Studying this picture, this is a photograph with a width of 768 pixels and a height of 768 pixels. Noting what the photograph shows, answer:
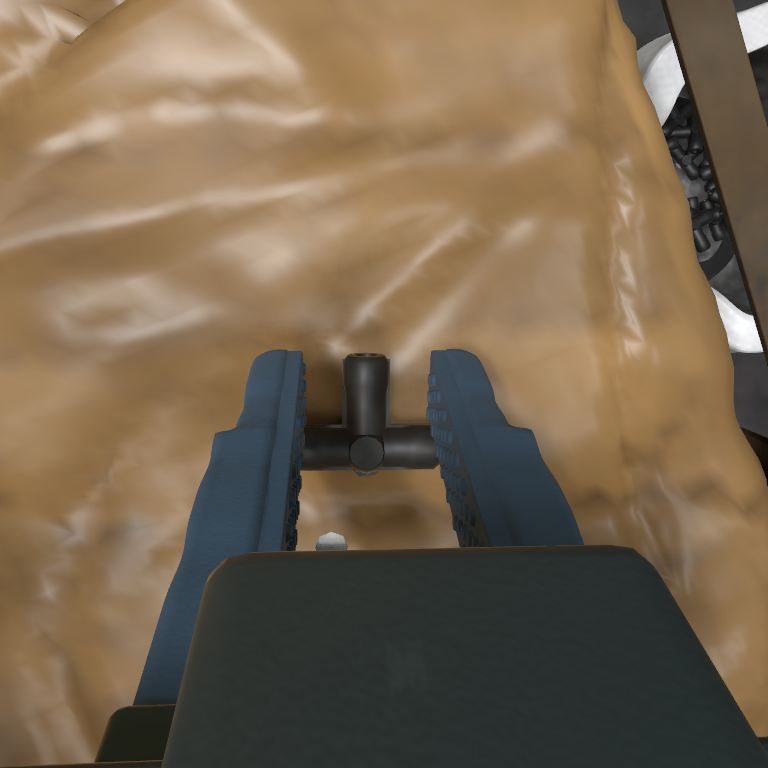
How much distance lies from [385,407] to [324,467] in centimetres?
2.1

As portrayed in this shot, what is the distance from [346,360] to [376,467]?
2.8cm

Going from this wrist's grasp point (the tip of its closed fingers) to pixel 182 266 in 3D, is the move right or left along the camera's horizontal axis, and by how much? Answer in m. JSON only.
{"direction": "left", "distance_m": 0.046}

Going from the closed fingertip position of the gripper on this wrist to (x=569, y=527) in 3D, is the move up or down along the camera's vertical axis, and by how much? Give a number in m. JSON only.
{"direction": "down", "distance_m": 0.021}

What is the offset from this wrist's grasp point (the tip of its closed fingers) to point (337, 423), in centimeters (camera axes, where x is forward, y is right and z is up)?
(1.9, -0.8, -1.1)

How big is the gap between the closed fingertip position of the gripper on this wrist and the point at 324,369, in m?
0.023

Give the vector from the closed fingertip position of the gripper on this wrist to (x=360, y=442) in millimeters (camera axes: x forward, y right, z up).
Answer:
(9, -2, -15)

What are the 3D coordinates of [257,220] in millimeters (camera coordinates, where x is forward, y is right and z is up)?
(180, -31, 41)

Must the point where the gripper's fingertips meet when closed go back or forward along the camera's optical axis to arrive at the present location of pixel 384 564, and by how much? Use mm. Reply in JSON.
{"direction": "back", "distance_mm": 120}

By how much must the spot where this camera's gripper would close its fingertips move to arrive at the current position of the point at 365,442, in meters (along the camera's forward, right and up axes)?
(0.009, -0.001, -0.015)

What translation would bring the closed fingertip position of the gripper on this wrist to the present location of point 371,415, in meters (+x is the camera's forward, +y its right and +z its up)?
(0.009, 0.001, -0.008)

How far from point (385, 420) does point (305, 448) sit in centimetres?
2.1

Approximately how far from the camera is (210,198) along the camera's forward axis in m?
0.181

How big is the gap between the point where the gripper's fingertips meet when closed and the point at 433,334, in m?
0.024

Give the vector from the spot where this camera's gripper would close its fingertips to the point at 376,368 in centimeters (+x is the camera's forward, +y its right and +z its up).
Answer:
(0.7, 0.2, 0.3)

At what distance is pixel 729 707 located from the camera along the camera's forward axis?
1.54 inches

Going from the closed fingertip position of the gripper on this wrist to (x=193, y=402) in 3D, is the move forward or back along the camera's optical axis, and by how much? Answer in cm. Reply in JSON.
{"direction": "forward", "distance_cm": 1.9}

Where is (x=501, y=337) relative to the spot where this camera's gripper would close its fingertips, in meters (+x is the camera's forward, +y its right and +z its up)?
(0.014, 0.034, 0.011)

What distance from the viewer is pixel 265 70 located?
171 mm

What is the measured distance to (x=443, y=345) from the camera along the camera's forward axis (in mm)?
182
